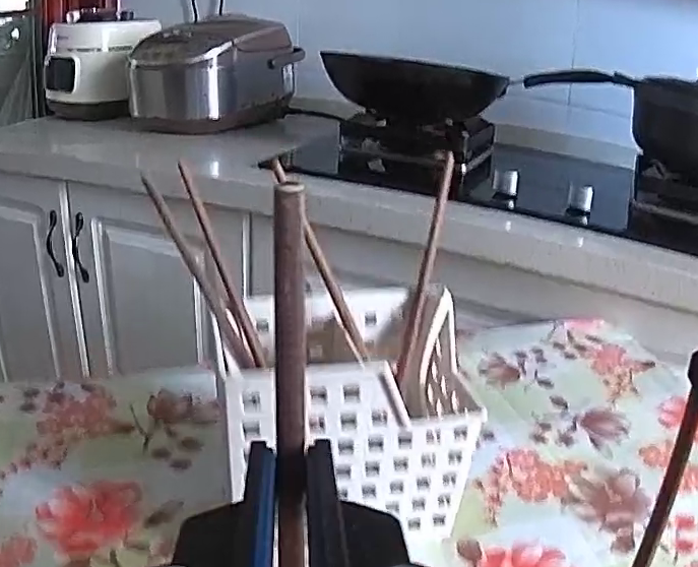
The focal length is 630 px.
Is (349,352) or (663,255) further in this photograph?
(663,255)

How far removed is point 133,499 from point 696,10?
121.9 cm

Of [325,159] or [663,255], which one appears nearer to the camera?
[663,255]

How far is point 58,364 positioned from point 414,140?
0.839 meters

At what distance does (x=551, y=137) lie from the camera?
1.191 meters

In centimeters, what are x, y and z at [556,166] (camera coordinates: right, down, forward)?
(35.9, -20.3, 103.2)

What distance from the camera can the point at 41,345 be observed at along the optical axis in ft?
3.968

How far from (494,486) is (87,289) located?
864mm

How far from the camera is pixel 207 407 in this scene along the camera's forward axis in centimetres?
51.1

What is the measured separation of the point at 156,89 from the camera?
3.520 ft

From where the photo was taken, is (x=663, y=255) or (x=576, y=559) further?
(x=663, y=255)

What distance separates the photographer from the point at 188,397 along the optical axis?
20.44 inches

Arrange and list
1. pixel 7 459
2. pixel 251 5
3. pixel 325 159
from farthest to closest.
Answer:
pixel 251 5 → pixel 325 159 → pixel 7 459

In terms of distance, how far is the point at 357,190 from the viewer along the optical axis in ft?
2.664

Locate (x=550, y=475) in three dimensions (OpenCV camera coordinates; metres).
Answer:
(0.160, 0.147, 0.459)

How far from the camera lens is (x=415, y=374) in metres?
0.390

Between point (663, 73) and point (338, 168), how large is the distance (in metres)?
0.691

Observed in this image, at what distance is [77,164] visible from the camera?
0.964 m

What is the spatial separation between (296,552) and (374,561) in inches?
1.63

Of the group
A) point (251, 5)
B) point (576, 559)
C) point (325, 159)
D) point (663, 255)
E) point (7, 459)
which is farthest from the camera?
point (251, 5)

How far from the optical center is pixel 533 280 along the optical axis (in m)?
0.717

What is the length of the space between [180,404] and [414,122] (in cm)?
61.7

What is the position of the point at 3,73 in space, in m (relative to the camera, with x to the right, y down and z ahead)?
(-0.899, -0.568, 1.414)
